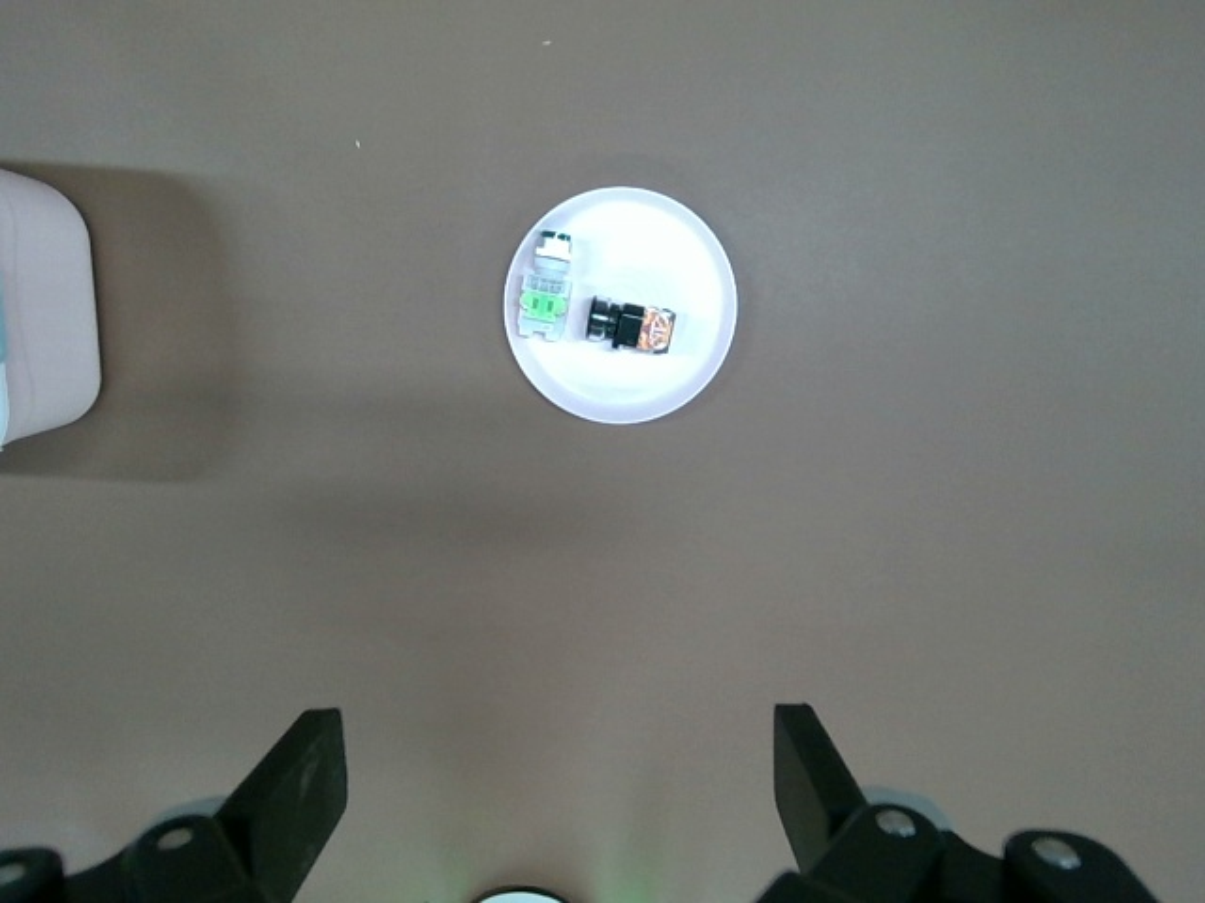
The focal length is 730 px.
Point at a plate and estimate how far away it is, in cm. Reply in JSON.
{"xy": [646, 253], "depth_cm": 57.7}
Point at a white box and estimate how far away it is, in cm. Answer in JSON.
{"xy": [48, 296], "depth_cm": 52.4}
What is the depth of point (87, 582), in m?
0.650
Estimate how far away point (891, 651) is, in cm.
64.4
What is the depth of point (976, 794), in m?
0.669
